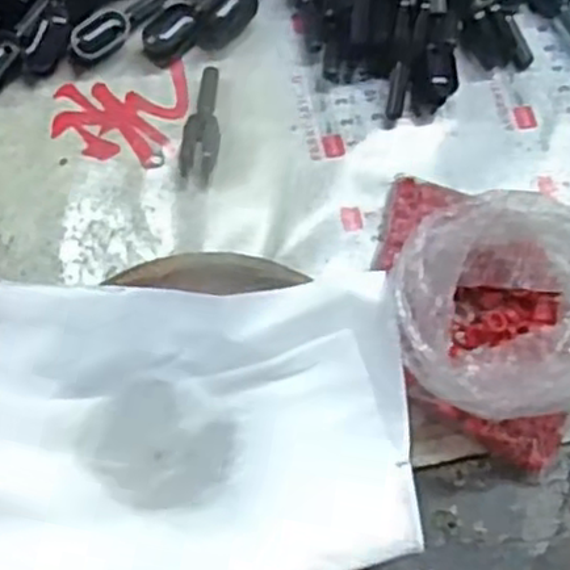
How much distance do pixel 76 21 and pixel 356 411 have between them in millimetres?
169

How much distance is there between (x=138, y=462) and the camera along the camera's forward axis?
0.855ft

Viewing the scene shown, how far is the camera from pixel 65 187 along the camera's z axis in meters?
0.296

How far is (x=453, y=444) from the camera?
281 millimetres

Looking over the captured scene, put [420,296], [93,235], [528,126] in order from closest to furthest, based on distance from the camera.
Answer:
[420,296] → [93,235] → [528,126]

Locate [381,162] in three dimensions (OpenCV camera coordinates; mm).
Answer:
(34, -44, 312)

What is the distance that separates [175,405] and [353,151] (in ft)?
0.369

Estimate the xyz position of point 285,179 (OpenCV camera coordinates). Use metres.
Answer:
(0.000, -0.037, 0.307)

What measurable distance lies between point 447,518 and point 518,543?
0.022 m

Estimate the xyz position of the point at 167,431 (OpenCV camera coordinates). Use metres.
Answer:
(-0.037, 0.046, 0.268)

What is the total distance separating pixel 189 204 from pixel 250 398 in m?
0.073

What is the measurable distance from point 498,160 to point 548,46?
54mm

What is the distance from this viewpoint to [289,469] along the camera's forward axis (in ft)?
0.857

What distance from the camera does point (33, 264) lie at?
0.285m

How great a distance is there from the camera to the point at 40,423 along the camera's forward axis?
25.0 cm

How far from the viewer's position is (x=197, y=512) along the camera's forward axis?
25.5 centimetres

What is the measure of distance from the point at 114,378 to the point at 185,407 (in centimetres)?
2.4

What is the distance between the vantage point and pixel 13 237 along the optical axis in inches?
11.32

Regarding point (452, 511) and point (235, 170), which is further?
point (235, 170)

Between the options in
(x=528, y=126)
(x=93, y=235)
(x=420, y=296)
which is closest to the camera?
(x=420, y=296)

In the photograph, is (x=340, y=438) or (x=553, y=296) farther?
(x=553, y=296)

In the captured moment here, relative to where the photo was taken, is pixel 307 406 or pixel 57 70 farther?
pixel 57 70

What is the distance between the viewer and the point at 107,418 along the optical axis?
261 mm
